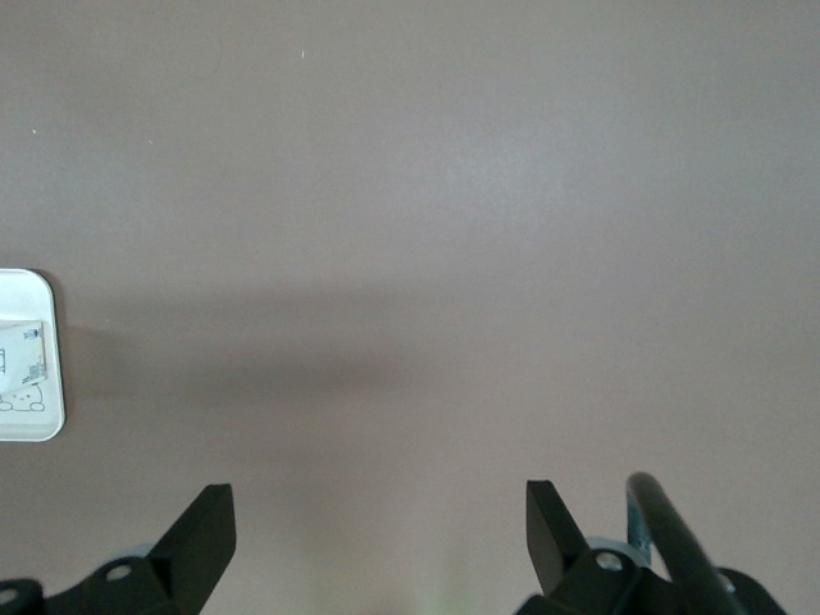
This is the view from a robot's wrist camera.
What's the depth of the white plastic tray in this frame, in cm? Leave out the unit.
62.8
